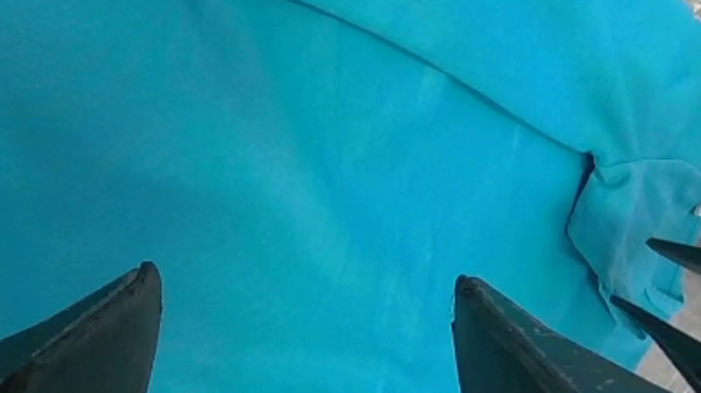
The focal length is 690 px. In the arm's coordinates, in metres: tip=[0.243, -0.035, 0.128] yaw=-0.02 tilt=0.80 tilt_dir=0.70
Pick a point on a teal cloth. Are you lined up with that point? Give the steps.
Teal cloth: at (290, 42)
Going straight down, the gripper lands at: (109, 151)
Offset right in the image: about 0.073 m
Offset up in the image: about 0.030 m
Image right, in the arm's axes = (cos(yaw), sin(yaw)) = (cos(-0.02), sin(-0.02)) = (1.000, -0.020)
Image up, in the arm's axes = (-sin(yaw), cos(yaw)) = (0.020, 1.000)
Move = offset right * image right + offset up * image up = 0.073 * (1.000, -0.020) + 0.030 * (0.020, 1.000) = (0.074, 0.029) m
New position = tip + move = (0.243, -0.035) + (0.074, 0.029) = (0.317, -0.006) m
Length of the move = sqrt(0.074^2 + 0.029^2) = 0.079 m
Lined up (within 0.02 m)? 0.079 >= 0.02, so no
